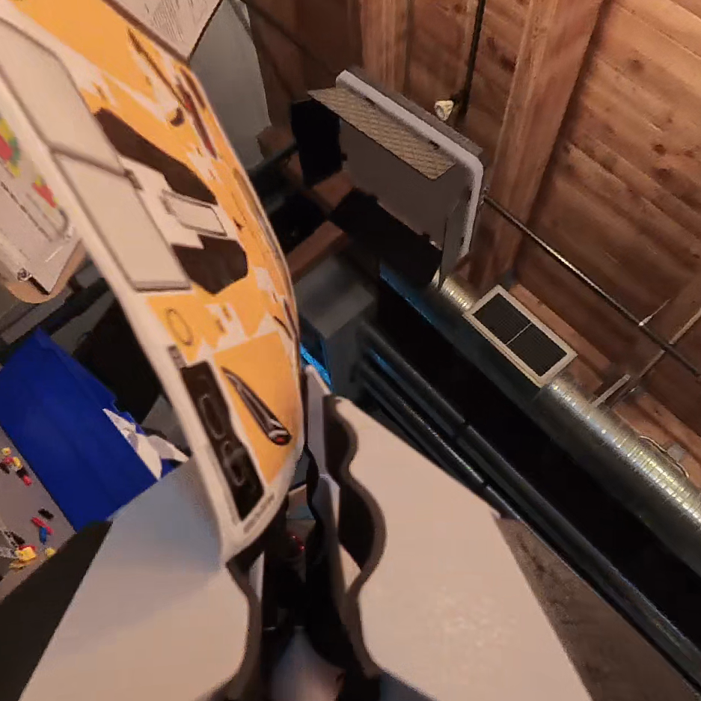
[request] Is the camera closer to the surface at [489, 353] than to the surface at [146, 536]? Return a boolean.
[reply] False
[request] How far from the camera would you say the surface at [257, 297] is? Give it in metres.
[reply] 0.13
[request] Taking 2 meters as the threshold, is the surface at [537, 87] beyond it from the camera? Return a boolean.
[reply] True
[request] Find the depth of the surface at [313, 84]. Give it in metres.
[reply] 5.39
